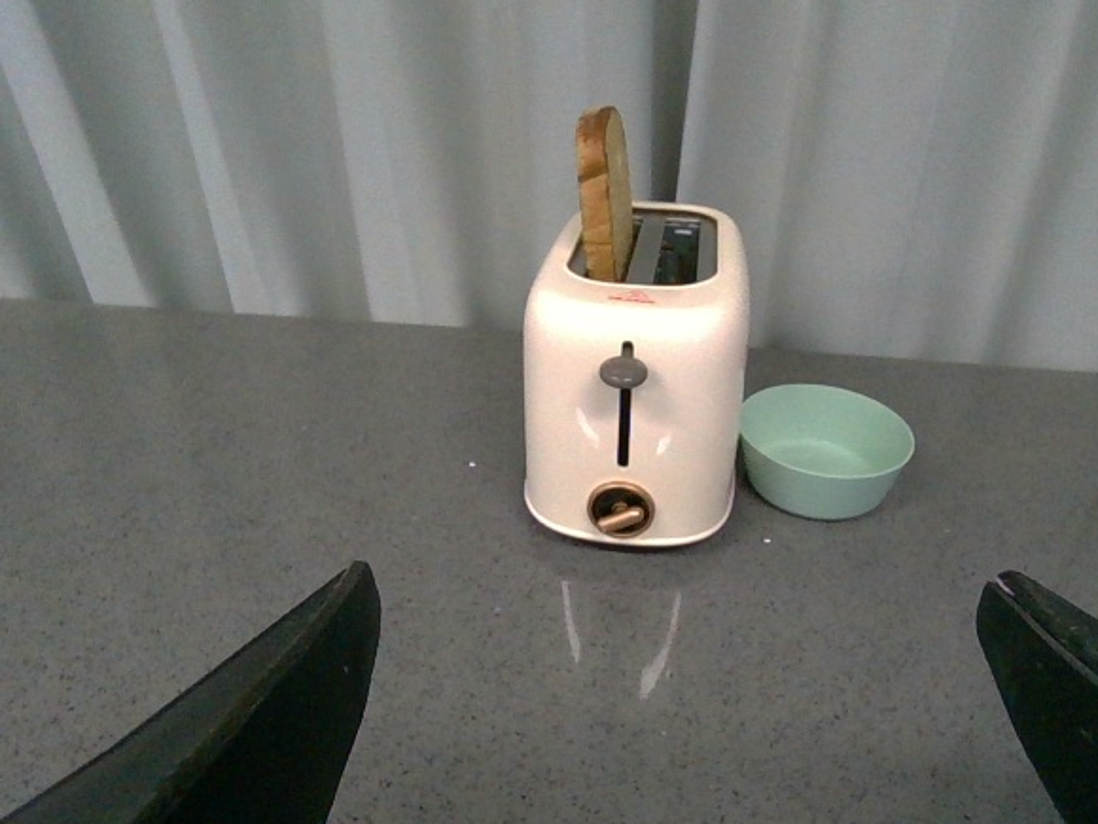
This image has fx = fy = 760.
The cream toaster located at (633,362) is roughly 0.118 m across.
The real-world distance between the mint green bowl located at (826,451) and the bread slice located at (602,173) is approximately 0.276 m.
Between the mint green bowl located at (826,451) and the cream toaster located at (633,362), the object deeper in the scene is the mint green bowl.
